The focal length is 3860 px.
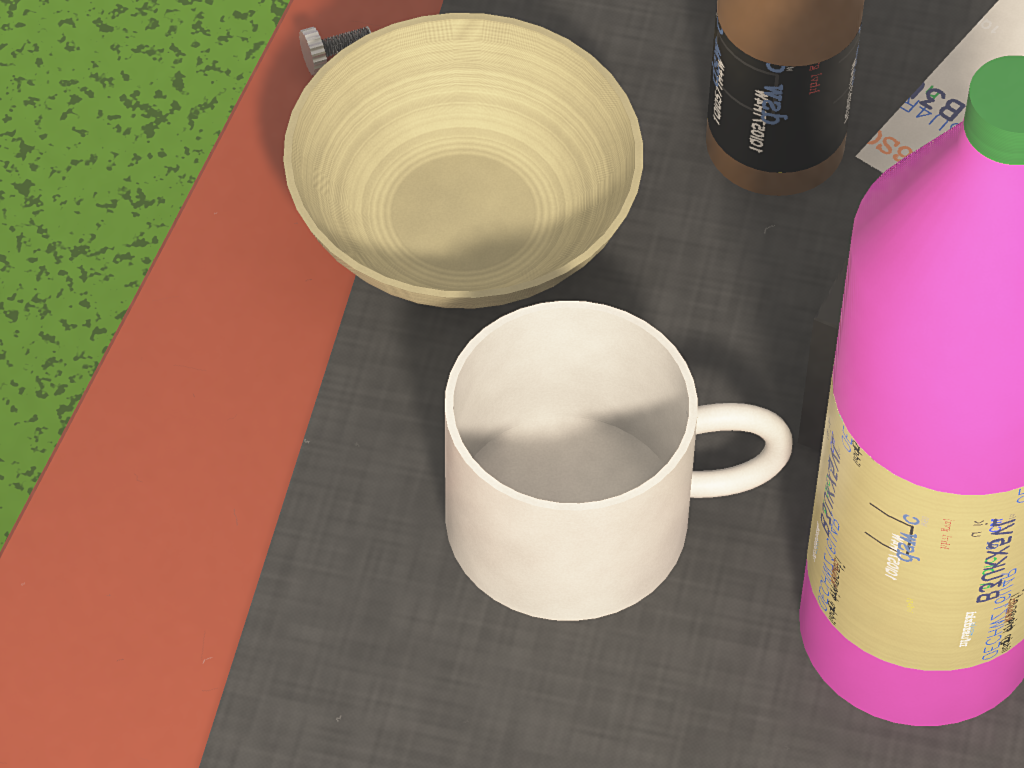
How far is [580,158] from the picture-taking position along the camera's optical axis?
1525mm

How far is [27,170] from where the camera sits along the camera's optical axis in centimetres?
272.4

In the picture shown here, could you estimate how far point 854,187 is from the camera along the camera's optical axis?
1.537 metres

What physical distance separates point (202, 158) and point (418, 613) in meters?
1.343

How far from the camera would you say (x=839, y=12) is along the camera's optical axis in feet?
4.778

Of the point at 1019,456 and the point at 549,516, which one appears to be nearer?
the point at 1019,456

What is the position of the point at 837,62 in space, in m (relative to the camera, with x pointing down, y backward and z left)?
(-0.123, -1.475, -0.124)

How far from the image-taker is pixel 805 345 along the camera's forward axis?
1493 mm

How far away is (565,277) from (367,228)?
0.306 feet

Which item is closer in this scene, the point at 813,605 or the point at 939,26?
the point at 813,605

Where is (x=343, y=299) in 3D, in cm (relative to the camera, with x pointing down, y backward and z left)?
(-3.3, -150.5, 6.6)

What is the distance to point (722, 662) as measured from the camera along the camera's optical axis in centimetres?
141.3

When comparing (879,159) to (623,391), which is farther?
(879,159)

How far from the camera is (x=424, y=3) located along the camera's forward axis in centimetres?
159.0

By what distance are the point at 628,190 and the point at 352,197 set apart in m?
0.113

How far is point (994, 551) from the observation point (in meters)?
1.303

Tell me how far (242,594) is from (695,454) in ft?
0.591
